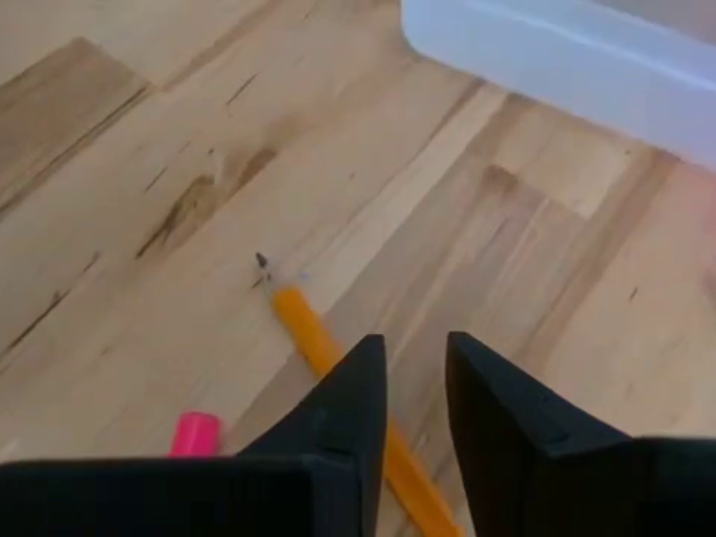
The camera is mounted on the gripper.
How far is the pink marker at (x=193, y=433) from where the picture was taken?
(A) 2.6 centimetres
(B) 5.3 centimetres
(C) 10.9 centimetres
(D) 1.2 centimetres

C

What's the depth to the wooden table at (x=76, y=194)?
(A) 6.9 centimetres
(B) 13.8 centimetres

B

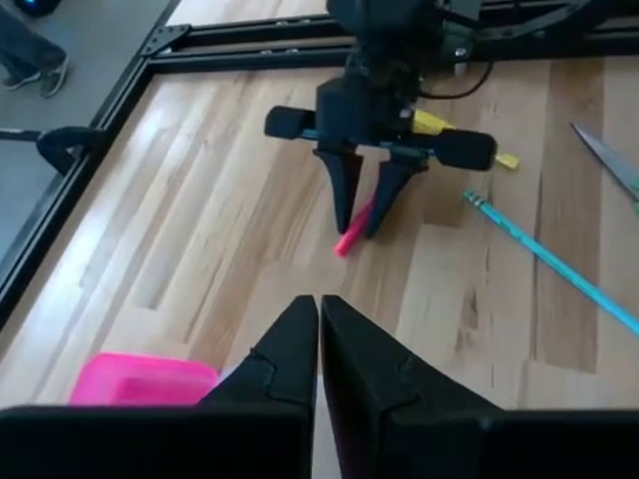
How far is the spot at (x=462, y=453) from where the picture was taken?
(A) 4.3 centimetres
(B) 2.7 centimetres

A

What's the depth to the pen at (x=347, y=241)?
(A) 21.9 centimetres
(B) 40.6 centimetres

B

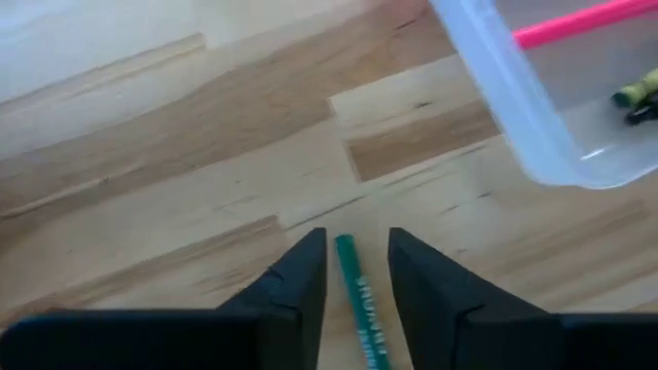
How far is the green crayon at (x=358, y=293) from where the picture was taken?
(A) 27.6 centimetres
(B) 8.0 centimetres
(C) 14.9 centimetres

C

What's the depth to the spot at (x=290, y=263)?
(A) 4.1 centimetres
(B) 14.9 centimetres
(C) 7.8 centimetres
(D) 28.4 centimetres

C

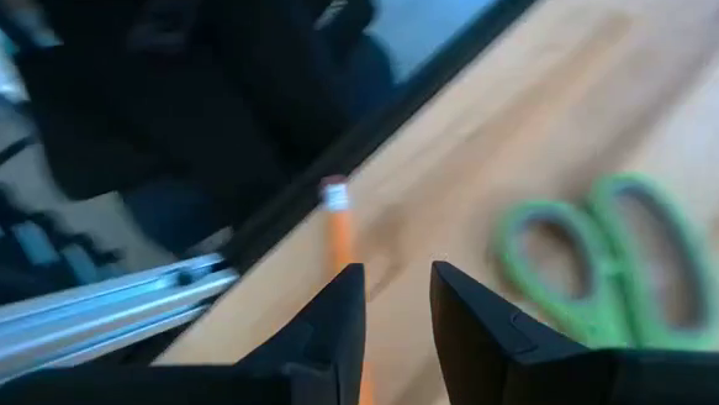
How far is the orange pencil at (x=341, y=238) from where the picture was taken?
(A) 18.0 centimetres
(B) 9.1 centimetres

A

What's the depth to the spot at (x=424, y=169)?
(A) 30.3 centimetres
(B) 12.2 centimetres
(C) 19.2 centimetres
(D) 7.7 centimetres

C

